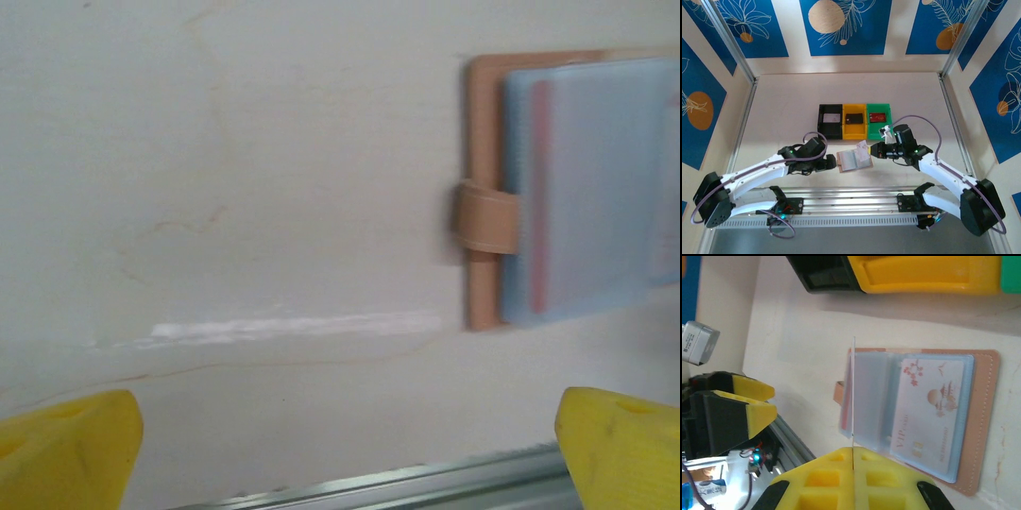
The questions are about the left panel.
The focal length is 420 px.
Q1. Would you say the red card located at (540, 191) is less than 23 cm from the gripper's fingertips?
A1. yes

